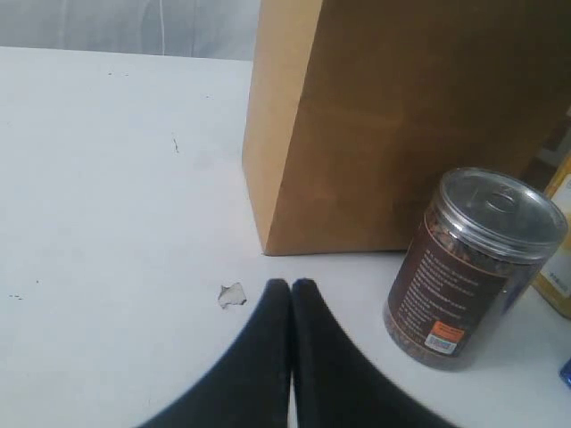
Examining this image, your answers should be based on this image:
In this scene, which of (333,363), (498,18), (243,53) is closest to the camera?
(333,363)

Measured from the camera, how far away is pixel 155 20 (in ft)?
2.282

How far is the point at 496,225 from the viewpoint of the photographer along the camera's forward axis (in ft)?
0.823

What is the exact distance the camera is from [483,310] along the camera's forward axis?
270 millimetres

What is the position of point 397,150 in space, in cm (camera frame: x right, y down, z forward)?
(8.0, -3.1, 30.9)

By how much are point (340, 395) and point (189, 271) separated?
0.283 meters

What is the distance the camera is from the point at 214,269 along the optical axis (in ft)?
1.124

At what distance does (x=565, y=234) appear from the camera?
0.253m

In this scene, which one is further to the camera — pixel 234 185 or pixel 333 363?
pixel 234 185

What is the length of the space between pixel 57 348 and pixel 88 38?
0.561 meters

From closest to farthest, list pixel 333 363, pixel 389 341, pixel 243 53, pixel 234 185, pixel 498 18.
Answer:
pixel 333 363 < pixel 498 18 < pixel 389 341 < pixel 234 185 < pixel 243 53

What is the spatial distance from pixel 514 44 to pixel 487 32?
0.85 inches

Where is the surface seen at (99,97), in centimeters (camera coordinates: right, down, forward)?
(-22.5, -11.7, 53.9)

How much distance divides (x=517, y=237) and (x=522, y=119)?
10.8 cm

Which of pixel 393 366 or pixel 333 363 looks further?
pixel 393 366

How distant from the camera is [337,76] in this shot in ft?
0.866

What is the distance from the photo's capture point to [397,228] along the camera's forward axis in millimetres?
365

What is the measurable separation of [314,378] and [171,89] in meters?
0.572

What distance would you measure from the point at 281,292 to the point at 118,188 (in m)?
0.335

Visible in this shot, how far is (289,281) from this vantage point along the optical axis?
0.345m

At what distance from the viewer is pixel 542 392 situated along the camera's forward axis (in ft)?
1.008

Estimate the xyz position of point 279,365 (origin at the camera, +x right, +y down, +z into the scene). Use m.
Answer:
(-0.001, 0.030, 0.076)

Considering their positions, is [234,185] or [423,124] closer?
[423,124]
